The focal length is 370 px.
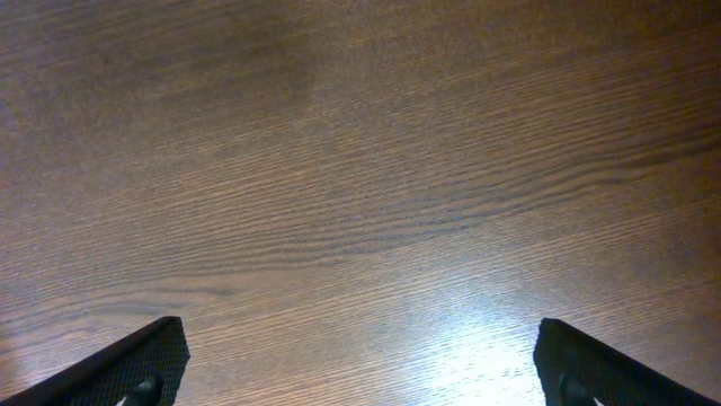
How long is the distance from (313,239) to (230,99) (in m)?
0.10

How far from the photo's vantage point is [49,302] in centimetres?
23.9

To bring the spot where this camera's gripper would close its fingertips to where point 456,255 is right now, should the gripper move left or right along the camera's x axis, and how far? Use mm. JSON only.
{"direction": "right", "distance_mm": 66}

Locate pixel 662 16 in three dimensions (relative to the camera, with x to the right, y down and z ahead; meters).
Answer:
(0.200, -0.121, 0.237)

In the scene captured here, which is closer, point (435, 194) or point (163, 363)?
point (163, 363)

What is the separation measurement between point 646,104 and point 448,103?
0.13 meters

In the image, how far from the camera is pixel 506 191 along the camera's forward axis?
241mm

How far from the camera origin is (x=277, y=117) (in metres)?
0.24

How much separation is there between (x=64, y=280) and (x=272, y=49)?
204mm

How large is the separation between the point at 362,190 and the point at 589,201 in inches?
6.01

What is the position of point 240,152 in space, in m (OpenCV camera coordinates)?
(-0.075, -0.032, 0.236)

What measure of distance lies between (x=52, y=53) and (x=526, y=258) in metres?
0.34

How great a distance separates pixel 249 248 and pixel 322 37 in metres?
0.14

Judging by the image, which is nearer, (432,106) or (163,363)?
(163,363)

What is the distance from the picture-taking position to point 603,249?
0.24 metres

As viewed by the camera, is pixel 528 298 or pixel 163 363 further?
pixel 528 298

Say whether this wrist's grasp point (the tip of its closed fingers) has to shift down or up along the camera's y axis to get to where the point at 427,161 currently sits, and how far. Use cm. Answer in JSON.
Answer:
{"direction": "up", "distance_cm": 6.1}

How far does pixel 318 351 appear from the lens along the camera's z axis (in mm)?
244

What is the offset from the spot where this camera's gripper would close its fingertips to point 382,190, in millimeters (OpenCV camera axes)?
(17, -42, 145)

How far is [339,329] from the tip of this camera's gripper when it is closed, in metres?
0.16

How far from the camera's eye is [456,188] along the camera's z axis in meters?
0.24

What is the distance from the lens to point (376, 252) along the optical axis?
0.24 m

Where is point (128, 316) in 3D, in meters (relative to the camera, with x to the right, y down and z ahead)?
(-0.152, 0.076, 0.241)

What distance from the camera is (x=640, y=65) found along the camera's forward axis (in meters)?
0.24

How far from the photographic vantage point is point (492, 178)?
241mm
